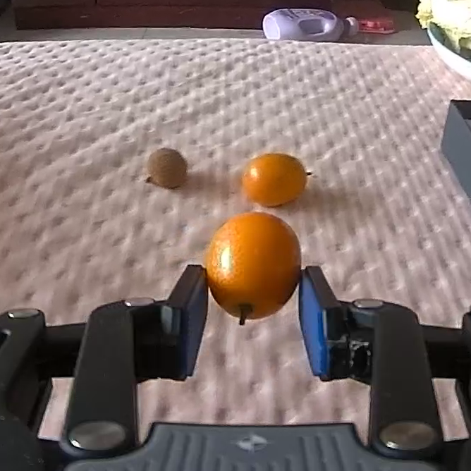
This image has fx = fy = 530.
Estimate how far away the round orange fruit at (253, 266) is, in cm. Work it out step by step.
Actual span ≈ 3.1 cm
Edge pixels: (241, 214), (266, 316)
Span in pixels = √((266 - 241)² + (316 - 214)²) = 105 px
Depth = focal length × actual span / span in pixels = 530 × 3.1 / 105 = 15.6 cm
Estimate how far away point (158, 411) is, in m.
0.203
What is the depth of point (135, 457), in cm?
5.3
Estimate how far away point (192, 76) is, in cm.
46.5
